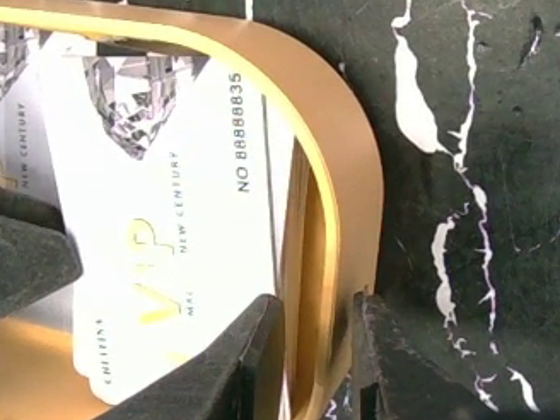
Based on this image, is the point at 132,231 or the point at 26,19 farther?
the point at 132,231

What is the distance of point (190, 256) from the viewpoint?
0.167 meters

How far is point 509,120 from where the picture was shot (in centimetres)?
15.9

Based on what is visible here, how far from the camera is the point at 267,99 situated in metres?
0.149

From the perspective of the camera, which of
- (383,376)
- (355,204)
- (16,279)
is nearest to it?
(383,376)

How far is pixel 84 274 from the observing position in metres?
0.180

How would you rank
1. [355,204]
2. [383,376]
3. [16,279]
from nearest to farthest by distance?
[383,376], [355,204], [16,279]

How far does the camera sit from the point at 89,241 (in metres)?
0.177

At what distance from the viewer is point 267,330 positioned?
12.9cm

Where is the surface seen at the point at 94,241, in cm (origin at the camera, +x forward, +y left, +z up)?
(17.7, 4.2, -0.7)

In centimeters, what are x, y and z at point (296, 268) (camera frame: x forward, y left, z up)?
(16.1, -0.4, -1.3)

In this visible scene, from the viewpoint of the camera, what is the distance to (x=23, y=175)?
0.209 metres

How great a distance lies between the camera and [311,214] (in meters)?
0.158

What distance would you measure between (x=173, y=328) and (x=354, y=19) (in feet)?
0.269

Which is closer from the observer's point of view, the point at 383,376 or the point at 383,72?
the point at 383,376

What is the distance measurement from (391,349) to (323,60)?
76mm

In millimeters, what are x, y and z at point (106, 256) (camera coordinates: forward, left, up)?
(176, 40, -11)

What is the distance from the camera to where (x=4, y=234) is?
0.163 metres

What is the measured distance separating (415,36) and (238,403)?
3.66 inches

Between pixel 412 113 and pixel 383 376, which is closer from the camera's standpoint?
pixel 383 376

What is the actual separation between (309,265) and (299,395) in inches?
1.10

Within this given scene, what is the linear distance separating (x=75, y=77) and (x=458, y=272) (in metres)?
0.097
